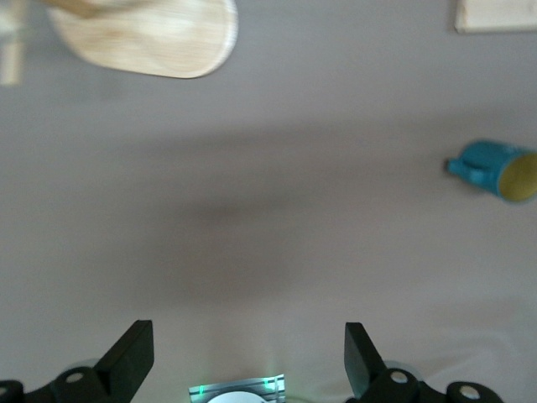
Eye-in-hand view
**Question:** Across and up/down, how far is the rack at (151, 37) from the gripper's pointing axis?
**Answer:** Left: 14.4 centimetres; up: 25.5 centimetres.

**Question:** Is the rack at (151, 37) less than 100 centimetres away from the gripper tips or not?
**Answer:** Yes.

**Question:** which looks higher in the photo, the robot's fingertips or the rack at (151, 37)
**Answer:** The rack at (151, 37).

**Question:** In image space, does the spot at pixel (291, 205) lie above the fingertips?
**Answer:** Yes.

